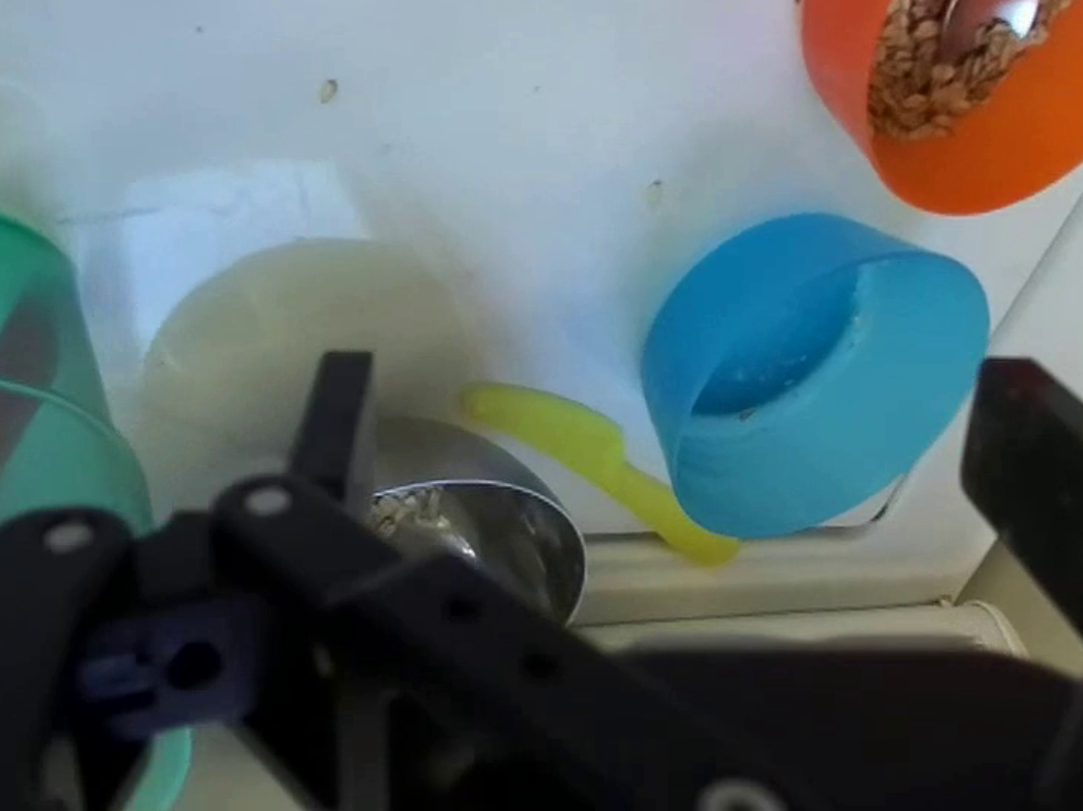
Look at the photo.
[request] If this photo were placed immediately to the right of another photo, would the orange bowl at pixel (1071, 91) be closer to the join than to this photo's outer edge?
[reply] No.
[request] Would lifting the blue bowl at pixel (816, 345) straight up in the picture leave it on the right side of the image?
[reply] Yes.
